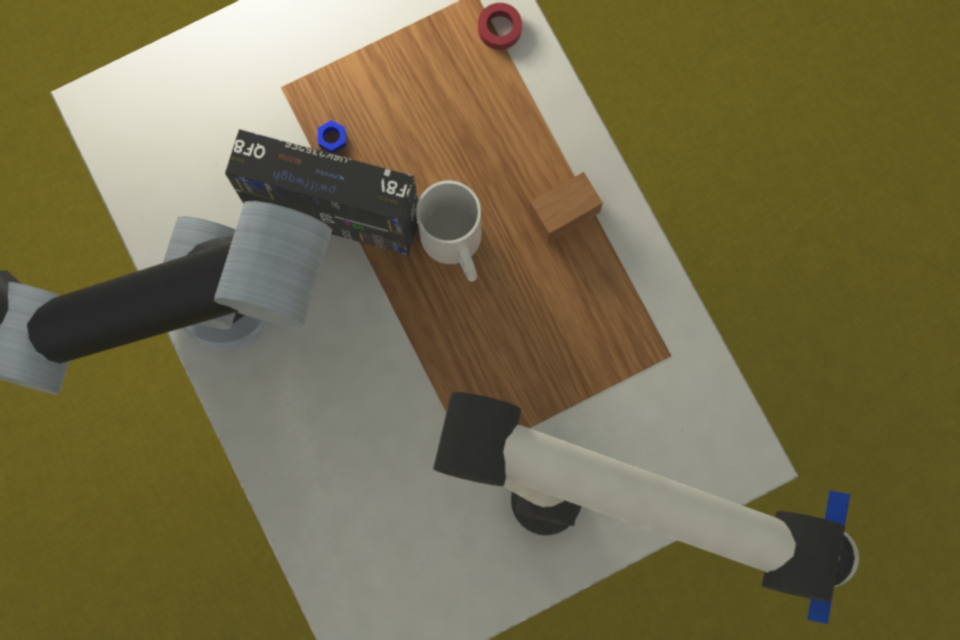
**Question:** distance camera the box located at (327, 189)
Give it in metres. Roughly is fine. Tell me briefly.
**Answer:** The box located at (327, 189) has a depth from the camera of 1.7 m.

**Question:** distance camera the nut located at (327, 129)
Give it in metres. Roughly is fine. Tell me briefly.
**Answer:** The nut located at (327, 129) has a depth from the camera of 1.9 m.

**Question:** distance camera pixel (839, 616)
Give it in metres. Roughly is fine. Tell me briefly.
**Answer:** Pixel (839, 616) has a depth from the camera of 2.5 m.

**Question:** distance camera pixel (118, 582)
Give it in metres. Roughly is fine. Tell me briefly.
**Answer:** Pixel (118, 582) has a depth from the camera of 2.5 m.

